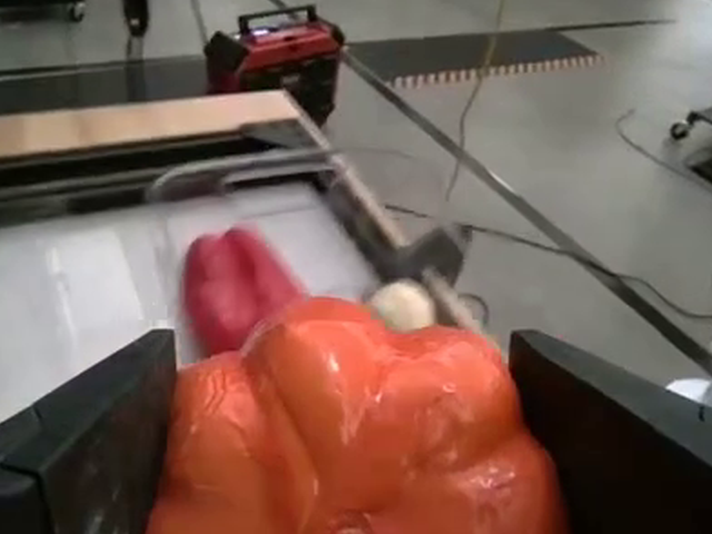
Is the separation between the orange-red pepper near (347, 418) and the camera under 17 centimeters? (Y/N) Y
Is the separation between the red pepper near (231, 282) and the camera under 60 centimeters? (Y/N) Y
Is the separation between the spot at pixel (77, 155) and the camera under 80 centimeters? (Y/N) Y
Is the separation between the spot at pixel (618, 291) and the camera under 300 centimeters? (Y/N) Y
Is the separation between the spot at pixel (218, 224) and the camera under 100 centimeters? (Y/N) Y
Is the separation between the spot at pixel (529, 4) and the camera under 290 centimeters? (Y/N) N
